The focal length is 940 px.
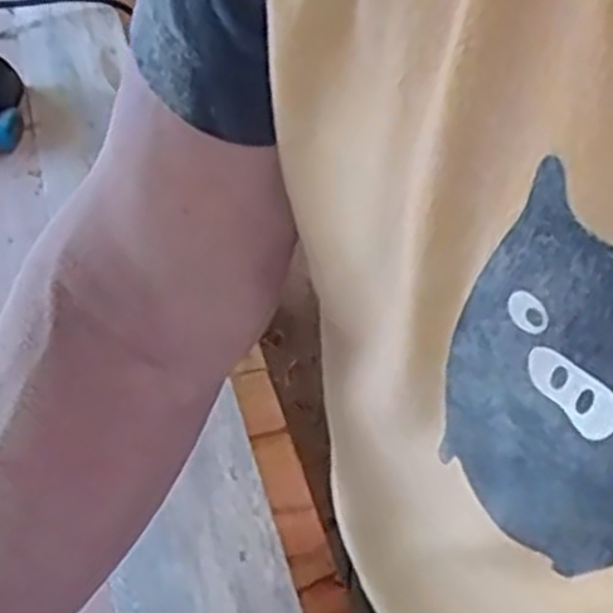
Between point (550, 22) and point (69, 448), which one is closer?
point (550, 22)

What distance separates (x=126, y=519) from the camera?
1.210ft

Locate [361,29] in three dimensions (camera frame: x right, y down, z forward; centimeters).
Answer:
(1.3, -6.6, 23.0)

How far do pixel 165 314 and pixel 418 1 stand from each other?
0.538ft

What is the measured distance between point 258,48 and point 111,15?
0.642 metres

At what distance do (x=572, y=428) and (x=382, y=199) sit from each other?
0.251 ft

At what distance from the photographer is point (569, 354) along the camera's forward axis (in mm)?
226

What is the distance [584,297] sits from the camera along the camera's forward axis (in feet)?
0.699

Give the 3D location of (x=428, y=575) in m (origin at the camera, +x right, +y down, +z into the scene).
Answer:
(0.043, 0.095, 0.329)

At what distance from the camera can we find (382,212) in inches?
10.03

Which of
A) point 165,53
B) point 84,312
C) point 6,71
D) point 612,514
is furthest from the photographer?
point 6,71

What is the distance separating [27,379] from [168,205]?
0.089 meters

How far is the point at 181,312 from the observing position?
0.341 metres

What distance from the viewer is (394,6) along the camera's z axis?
21.9 cm

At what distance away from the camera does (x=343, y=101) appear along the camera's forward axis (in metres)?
0.249

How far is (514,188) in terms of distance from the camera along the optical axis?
0.213 metres

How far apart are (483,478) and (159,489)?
0.152 meters

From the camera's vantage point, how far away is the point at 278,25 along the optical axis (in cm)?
25.0

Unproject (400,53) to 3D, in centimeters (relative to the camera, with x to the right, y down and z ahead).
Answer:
(2.2, -5.9, 22.3)

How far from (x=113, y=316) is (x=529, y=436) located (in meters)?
0.159

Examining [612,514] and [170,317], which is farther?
[170,317]

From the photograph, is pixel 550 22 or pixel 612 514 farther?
pixel 612 514

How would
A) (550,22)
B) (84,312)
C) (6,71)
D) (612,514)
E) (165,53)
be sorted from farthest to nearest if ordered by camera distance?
(6,71) > (84,312) > (165,53) > (612,514) > (550,22)
